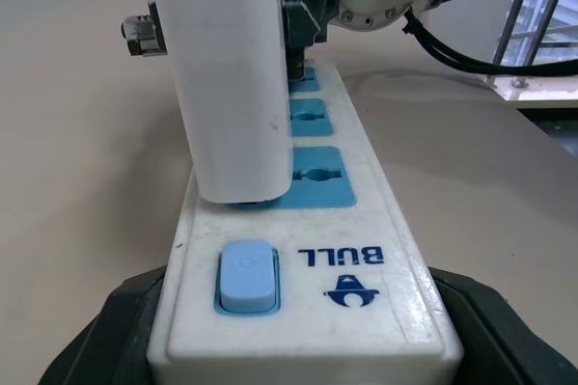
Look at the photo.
- Grasp planning: width of the switch? Roughly is fine.
- My estimate is 11 millimeters.
